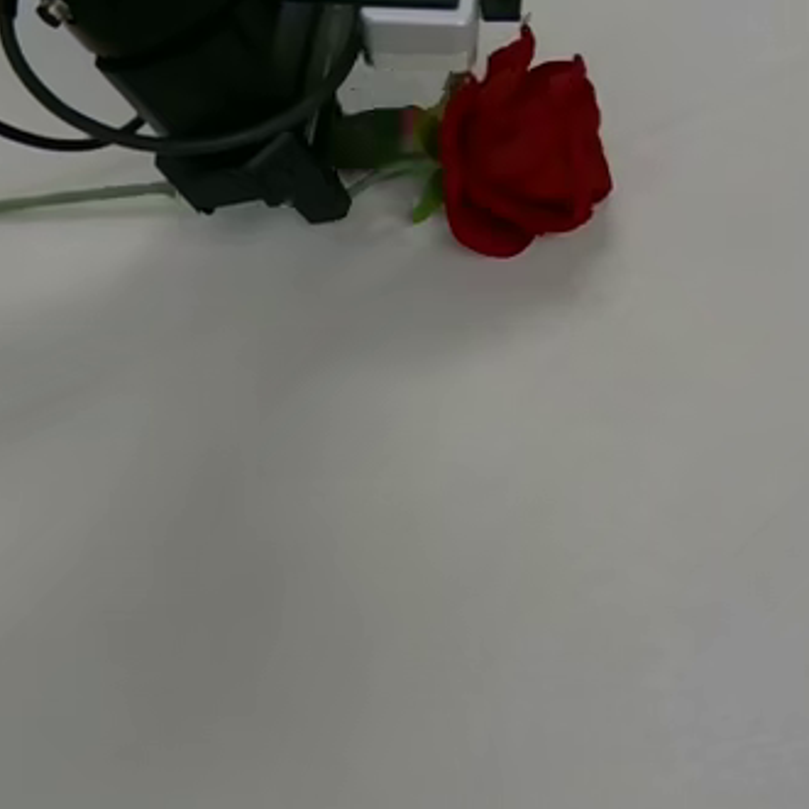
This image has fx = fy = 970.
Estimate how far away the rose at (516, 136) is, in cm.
39.1
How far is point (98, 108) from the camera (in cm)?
49.9
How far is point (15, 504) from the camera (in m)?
0.420
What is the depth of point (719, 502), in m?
0.360
